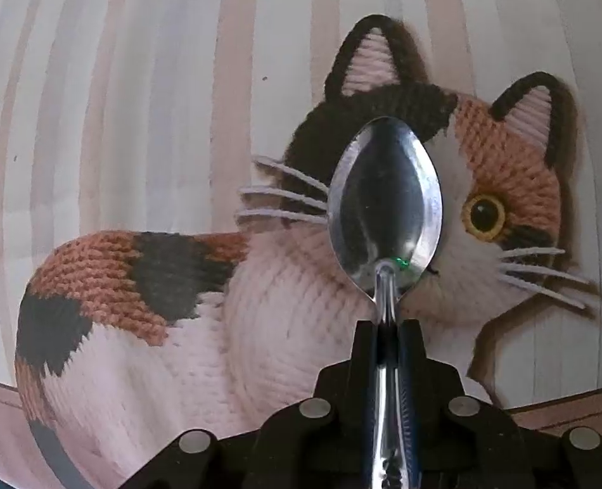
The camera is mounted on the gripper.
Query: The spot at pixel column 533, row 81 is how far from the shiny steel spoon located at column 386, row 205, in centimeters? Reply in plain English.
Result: In the real scene, the shiny steel spoon located at column 386, row 205 and the spot at pixel column 533, row 81 are separated by 7.8 cm, point to point.
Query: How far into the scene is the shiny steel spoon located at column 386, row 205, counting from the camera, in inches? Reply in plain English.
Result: The camera sees the shiny steel spoon located at column 386, row 205 at a depth of 4.8 in.
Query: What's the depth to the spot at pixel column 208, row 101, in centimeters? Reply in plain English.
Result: The spot at pixel column 208, row 101 has a depth from the camera of 14.1 cm.
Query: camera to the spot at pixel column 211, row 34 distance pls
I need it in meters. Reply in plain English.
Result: The spot at pixel column 211, row 34 appears at a camera distance of 0.141 m.
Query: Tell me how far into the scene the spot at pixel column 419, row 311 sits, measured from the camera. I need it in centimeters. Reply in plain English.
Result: In camera coordinates, the spot at pixel column 419, row 311 has a depth of 12.8 cm.
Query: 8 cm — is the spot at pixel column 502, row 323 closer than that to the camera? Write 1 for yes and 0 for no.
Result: 0
